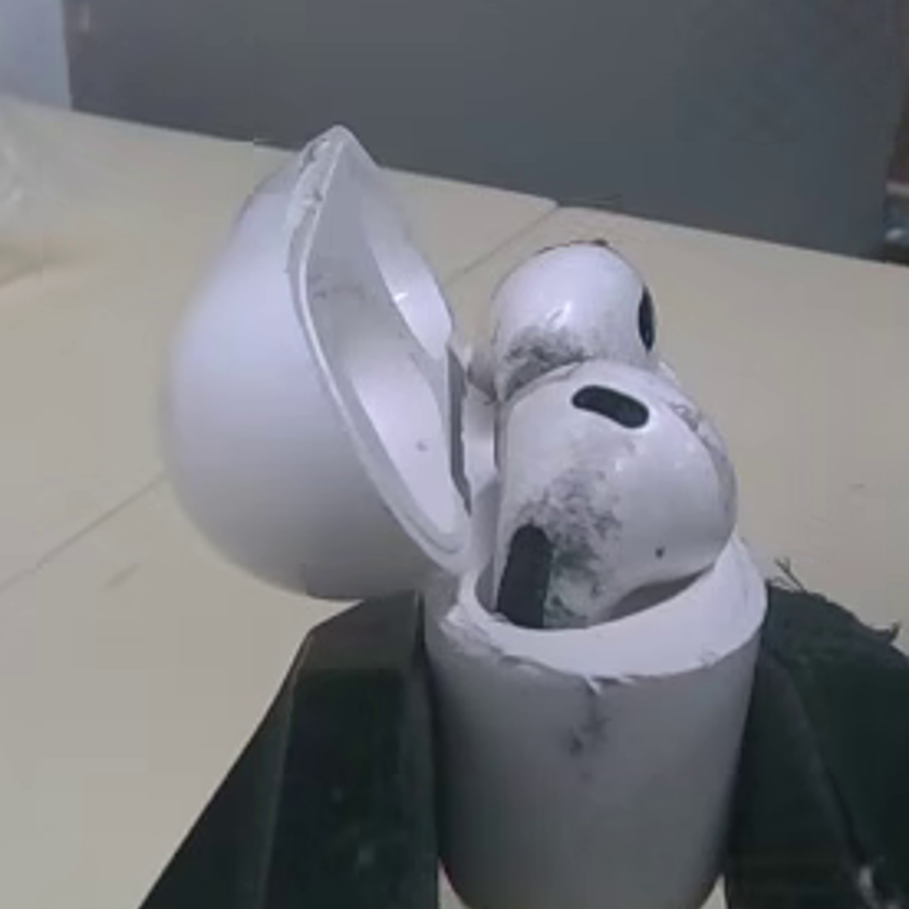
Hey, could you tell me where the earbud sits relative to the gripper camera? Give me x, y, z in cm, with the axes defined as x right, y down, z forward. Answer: (0.8, -0.2, 7.3)
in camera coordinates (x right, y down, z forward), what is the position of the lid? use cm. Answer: (-0.9, -0.8, 7.6)
